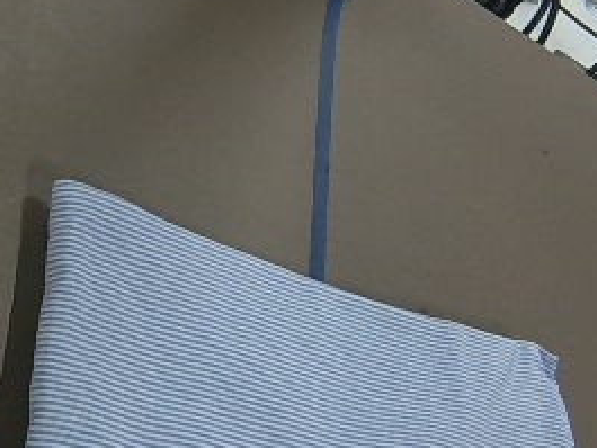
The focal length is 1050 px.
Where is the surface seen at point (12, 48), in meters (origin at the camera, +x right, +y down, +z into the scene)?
(-0.114, -0.071, 0.409)

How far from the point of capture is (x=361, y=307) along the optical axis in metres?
0.507

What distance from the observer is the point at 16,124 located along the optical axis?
1.314 ft

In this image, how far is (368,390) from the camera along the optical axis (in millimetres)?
492

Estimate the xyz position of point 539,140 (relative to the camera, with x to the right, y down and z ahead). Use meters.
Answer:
(0.146, -0.051, 0.669)

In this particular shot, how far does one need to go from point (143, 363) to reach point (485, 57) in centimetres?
33.7

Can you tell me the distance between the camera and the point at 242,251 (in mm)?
468

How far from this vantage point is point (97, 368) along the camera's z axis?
15.37 inches

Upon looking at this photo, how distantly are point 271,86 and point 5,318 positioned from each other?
0.194 meters

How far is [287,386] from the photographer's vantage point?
457 mm

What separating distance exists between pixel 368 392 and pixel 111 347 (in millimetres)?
142

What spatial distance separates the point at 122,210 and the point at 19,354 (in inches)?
3.03

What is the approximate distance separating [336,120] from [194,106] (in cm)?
9.3

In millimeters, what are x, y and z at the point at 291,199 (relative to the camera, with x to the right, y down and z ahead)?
(-3, -12, 499)

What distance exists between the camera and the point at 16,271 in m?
0.383

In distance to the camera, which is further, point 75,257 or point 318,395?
point 318,395

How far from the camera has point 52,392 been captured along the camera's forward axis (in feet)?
1.219

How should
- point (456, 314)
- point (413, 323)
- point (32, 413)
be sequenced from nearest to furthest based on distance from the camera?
1. point (32, 413)
2. point (413, 323)
3. point (456, 314)

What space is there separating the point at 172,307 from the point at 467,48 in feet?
0.975

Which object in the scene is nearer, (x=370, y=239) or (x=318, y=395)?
(x=318, y=395)

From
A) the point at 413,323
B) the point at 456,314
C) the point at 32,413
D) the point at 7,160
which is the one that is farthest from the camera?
the point at 456,314

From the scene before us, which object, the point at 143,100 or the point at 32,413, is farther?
the point at 143,100

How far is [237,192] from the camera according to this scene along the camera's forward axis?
0.476 metres
